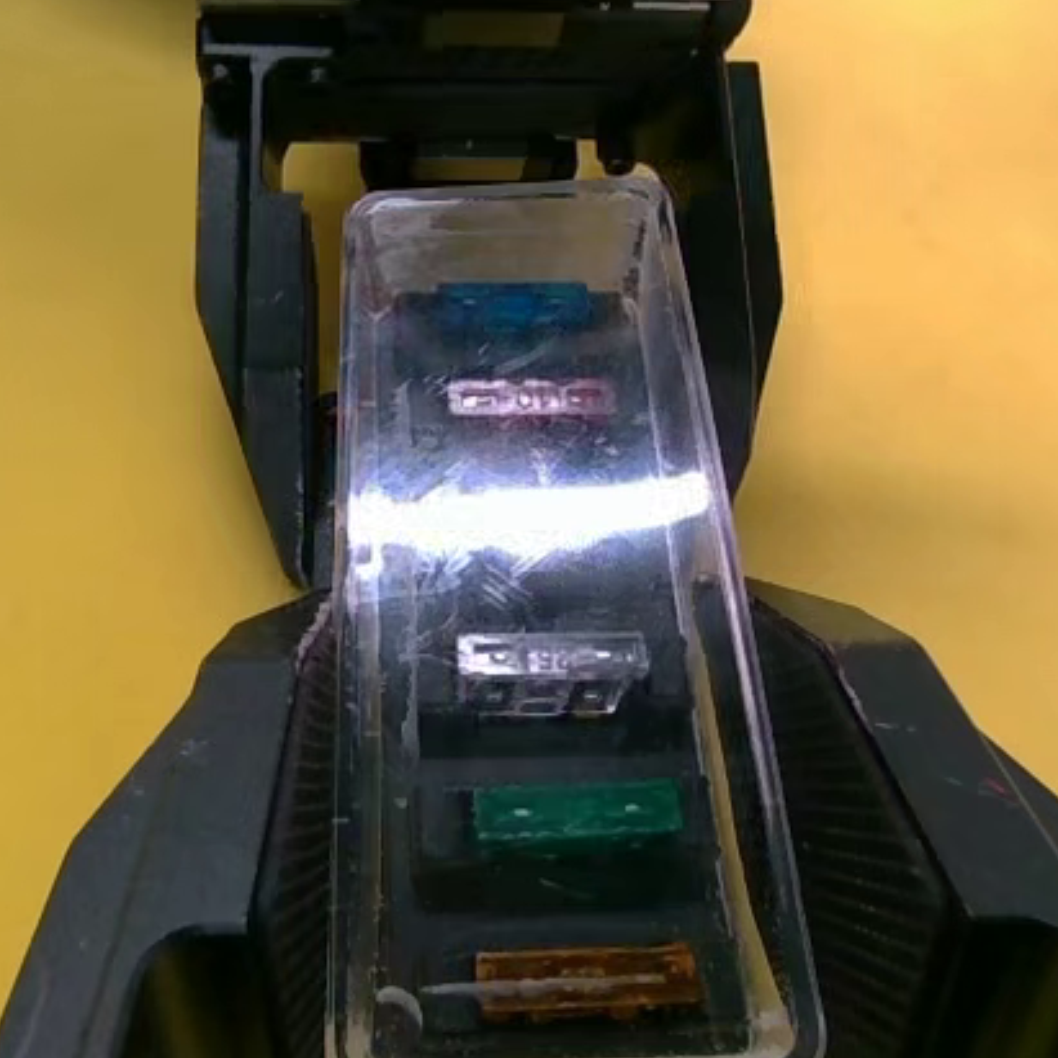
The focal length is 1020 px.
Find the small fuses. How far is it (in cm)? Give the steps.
Position in the image: (580, 814)
Edge pixels: (475, 819), (681, 812)
Size in pixels = √((681 - 475)² + (819 - 812)²) = 206 px
Real size ≈ 1.7 cm
Depth = focal length · real size / size in pixels = 1020 · 1.7 / 206 = 8.4 cm
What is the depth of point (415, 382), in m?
0.108
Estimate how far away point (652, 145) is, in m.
0.153
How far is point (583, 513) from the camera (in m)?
0.099
